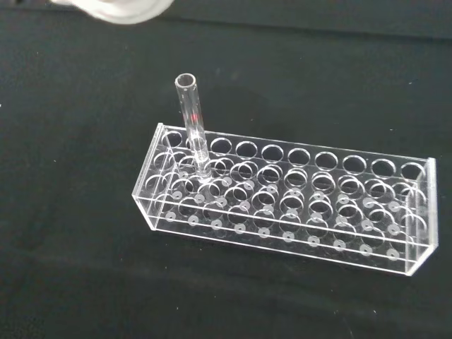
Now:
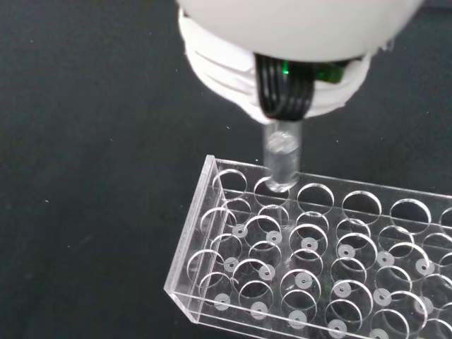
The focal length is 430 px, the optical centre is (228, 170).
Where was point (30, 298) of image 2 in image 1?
[46, 220]
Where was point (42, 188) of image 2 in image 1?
[51, 153]
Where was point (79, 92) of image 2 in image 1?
[75, 89]
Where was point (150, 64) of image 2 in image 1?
[125, 69]
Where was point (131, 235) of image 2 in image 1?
[113, 181]
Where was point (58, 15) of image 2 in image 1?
[58, 33]
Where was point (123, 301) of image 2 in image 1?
[107, 220]
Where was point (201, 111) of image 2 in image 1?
[161, 101]
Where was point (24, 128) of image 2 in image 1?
[36, 114]
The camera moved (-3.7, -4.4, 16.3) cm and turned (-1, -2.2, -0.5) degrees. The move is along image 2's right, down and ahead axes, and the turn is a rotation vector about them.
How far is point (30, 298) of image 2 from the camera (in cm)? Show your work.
Same point in image 1: (46, 220)
Lens distortion: small
Without the rotation = (46, 220) rotated by (1, 2.2, 0.5) degrees = (65, 210)
Disparity in y = 210 - 298 = -88 px
Pixels from centre = 210 - 170 = 40 px
Depth = (focal length × move down - pixels from centre × move ahead) / disparity = (430 × (-4.4) - 40 × 16.3) / (-88) = (-1892 - 652) / (-88) = -2544 / (-88) = 28.9 cm
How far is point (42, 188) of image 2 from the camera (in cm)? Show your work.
Same point in image 1: (51, 153)
Lens distortion: small
Without the rotation = (51, 153) rotated by (1, 2.2, 0.5) degrees = (70, 144)
Disparity in y = 144 - 188 = -44 px
Pixels from centre = 144 - 170 = -26 px
Depth = (focal length × move down - pixels from centre × move ahead) / disparity = (430 × (-4.4) - (-26) × 16.3) / (-44) = (-1892 - (-423.8)) / (-44) = -1468.2 / (-44) = 33.4 cm
